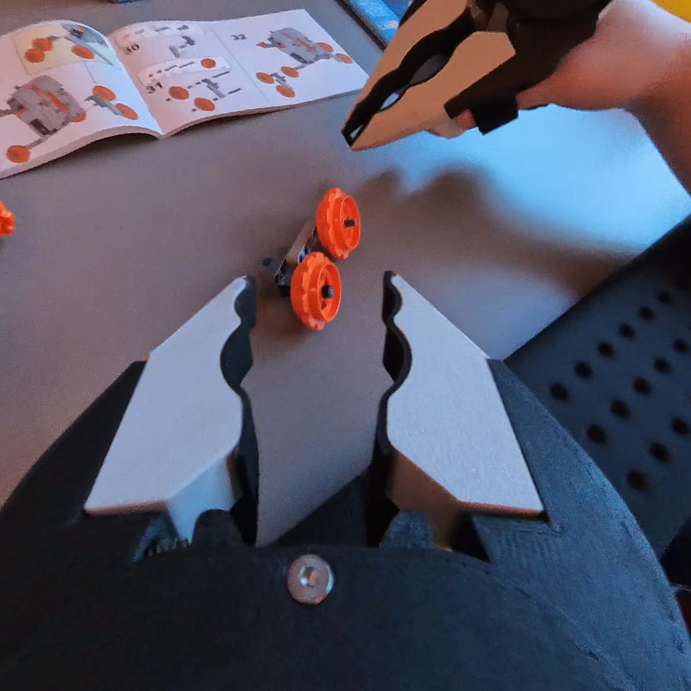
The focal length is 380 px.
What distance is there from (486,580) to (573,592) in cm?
1.3

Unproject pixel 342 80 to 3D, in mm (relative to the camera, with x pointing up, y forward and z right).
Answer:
(224, 302, -4)

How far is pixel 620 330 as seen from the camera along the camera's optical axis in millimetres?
227

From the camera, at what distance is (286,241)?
0.749ft

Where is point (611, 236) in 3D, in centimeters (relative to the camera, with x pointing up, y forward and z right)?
(8.1, 28.5, 19.1)

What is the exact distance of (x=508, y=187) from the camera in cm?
28.7

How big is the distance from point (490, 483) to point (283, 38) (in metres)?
0.391

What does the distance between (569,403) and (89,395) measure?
230 mm

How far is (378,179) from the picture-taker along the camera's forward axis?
26.5 cm

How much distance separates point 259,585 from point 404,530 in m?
0.023

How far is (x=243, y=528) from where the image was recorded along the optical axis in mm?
165

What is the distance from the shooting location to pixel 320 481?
0.588 feet

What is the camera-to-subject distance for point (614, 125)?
350 mm

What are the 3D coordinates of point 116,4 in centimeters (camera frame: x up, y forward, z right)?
(29.4, 29.0, -19.8)

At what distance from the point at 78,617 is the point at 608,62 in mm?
307

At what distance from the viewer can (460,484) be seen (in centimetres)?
6.9

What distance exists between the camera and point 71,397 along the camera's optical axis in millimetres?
171

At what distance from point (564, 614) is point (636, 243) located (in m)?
0.313
